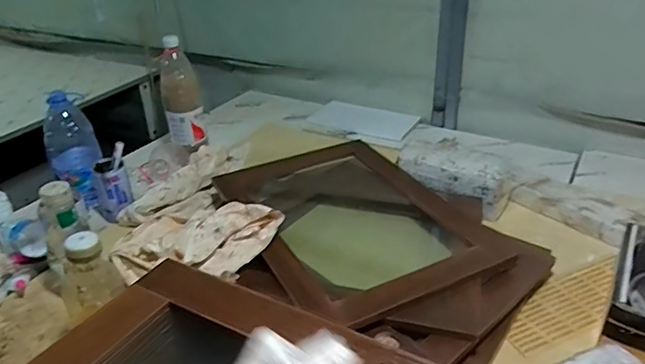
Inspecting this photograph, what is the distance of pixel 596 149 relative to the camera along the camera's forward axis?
1.257m

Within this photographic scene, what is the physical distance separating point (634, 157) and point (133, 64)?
1.530 m

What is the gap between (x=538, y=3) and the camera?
1.176 meters

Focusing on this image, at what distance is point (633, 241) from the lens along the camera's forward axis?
77.0cm

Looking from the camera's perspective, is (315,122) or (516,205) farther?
(315,122)

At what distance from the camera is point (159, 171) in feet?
3.978

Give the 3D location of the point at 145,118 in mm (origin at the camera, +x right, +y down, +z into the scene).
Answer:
(-634, -227, 1812)

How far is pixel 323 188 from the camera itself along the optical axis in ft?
3.342

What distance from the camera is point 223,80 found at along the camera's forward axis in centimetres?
164.1

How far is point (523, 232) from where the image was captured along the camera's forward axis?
96.2 centimetres

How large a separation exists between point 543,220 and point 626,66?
48.3 centimetres

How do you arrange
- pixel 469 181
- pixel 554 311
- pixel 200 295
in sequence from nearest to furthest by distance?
pixel 200 295, pixel 554 311, pixel 469 181

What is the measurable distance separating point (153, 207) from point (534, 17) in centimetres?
96.4

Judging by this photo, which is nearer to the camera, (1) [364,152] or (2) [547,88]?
(1) [364,152]

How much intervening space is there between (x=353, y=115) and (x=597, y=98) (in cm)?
61.5

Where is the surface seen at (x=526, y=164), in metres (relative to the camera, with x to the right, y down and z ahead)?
(0.485, -0.043, 1.203)

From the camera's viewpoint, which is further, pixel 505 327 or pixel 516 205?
pixel 516 205

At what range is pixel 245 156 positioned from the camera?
1.227 meters

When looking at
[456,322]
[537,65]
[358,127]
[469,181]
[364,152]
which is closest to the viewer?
[456,322]

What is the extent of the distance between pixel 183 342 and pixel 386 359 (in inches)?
7.21

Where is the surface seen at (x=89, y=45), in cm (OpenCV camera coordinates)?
(-81.2, -47.7, 176.4)

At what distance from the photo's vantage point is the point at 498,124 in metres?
1.342

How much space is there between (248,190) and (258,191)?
0.062ft
